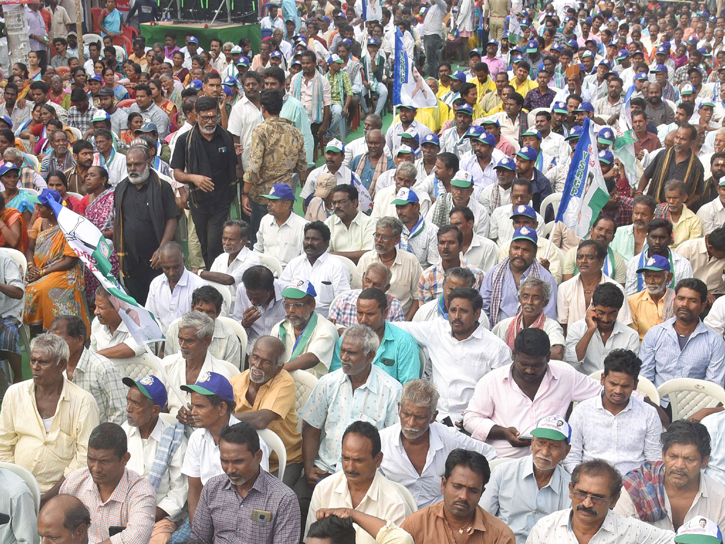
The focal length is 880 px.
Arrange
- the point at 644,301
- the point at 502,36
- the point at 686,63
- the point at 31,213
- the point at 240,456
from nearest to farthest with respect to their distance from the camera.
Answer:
the point at 240,456, the point at 644,301, the point at 31,213, the point at 686,63, the point at 502,36

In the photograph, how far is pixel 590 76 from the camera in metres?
14.8

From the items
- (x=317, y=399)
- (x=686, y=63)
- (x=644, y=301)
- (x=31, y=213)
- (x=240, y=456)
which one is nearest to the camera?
(x=240, y=456)

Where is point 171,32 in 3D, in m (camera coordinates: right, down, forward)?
(-3.75, -4.69, 17.19)

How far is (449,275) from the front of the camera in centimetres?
607

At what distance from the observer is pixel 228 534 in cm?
432

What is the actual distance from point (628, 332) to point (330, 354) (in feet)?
6.65

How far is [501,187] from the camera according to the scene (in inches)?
333

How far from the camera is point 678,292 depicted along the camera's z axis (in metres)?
5.81

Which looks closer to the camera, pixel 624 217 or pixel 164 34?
pixel 624 217

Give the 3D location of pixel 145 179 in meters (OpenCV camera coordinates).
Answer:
(-1.87, -0.80, 7.54)

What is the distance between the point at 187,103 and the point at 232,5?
28.5ft

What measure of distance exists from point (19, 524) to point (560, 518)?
2635mm

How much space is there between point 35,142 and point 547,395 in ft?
25.2

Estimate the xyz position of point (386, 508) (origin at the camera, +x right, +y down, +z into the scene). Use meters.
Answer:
(0.12, 1.16, 4.31)

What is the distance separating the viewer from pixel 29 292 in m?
7.18

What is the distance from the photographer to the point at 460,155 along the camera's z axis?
10.2m

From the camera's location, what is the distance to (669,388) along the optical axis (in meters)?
5.50

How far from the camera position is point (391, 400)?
513 cm

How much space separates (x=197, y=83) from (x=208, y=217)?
4520 mm

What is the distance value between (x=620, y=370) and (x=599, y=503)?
1094mm

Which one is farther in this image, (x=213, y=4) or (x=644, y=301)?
(x=213, y=4)

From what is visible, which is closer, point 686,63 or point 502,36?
point 686,63
